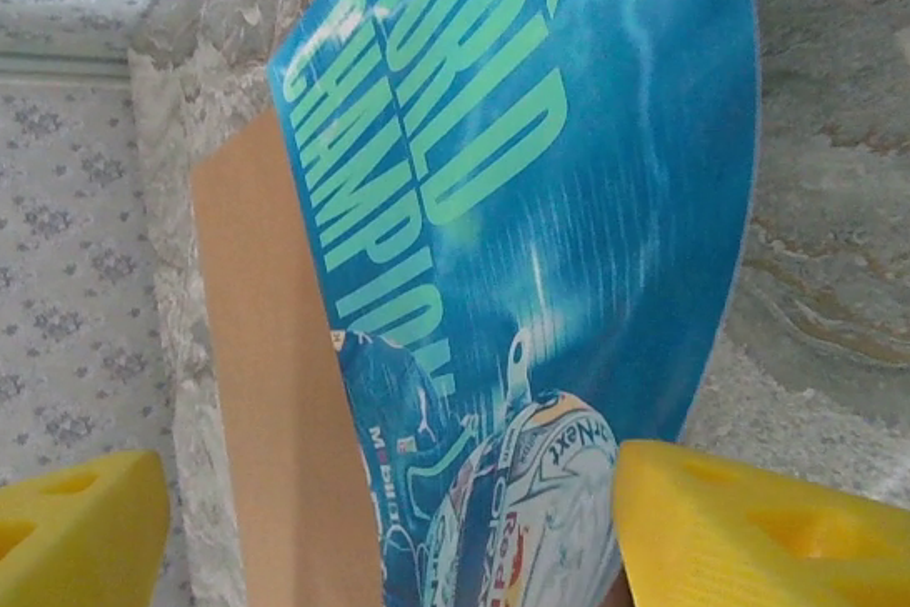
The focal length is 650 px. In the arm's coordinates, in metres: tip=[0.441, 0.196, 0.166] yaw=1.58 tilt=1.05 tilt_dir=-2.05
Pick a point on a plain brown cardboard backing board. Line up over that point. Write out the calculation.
Plain brown cardboard backing board: at (304, 507)
Where the gripper would land: (841, 346)
Gap right in the image ≈ -0.330 m
Gap up in the image ≈ -0.166 m
Image right, in the arm's axes = (cos(yaw), sin(yaw)) = (cos(1.58), sin(1.58)) = (-0.009, 1.000)
Image up, in the arm's axes = (-sin(yaw), cos(yaw)) = (-1.000, -0.009)
Move = gap right × image right + gap up × image up = -0.330 × (-0.009, 1.000) + (-0.166) × (-1.000, -0.009) = (0.169, -0.329) m
Goal = tip + move = (0.441, 0.196) + (0.169, -0.329) = (0.610, -0.133) m
Distance to move = √(0.169² + (-0.329)²) = 0.370 m
Lined up already (within 0.02 m)? 0.370 ≥ 0.02, so no
